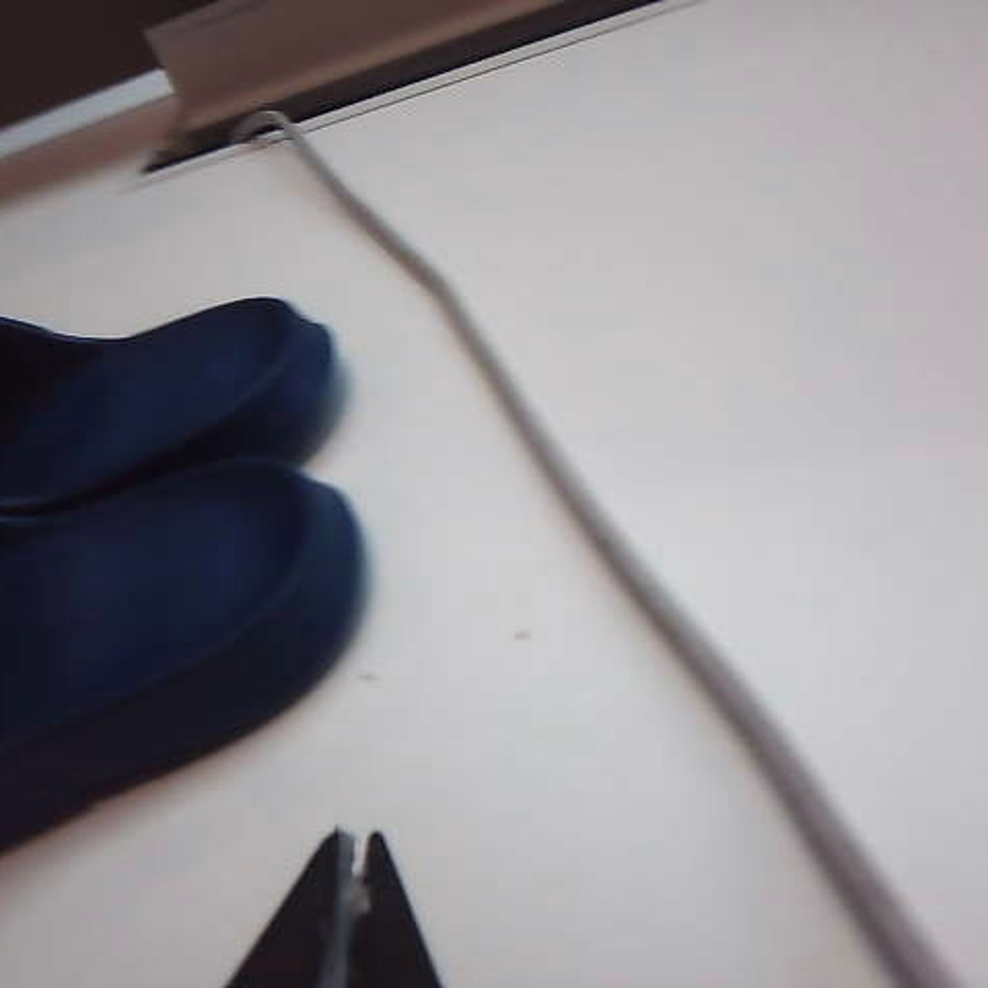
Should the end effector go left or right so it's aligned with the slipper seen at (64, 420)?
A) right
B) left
B
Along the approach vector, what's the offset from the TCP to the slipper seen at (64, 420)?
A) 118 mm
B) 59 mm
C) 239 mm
C
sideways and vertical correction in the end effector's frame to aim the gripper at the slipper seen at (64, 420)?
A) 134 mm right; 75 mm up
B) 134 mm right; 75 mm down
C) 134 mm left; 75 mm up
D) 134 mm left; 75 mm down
D
